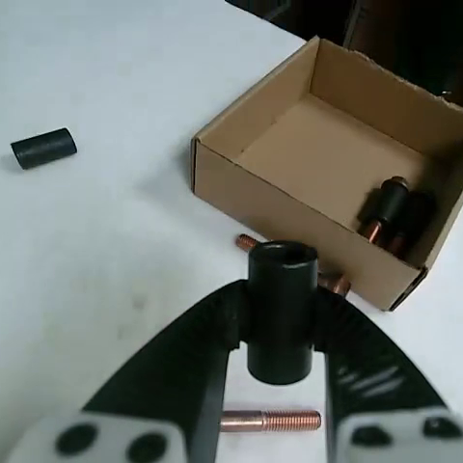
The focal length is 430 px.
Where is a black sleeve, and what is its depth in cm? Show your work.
Pixel: (280, 309)
Edges: (277, 385), (284, 241)
Span in the image = sqrt((284 - 277)^2 + (385 - 241)^2) = 144 px
Actual span ≈ 4.1 cm
Depth = focal length * actual span / span in the image = 430 * 4.1 / 144 = 12.2 cm
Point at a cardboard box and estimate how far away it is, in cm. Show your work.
Pixel: (267, 199)
Edges: (230, 106), (452, 224)
Span in the image = sqrt((452 - 230)^2 + (224 - 106)^2) = 251 px
Actual span ≈ 15.4 cm
Depth = focal length * actual span / span in the image = 430 * 15.4 / 251 = 26.4 cm
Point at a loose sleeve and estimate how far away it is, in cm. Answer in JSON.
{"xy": [42, 148], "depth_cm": 27.4}
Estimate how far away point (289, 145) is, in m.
0.337
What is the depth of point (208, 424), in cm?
8.6
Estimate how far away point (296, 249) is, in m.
0.119
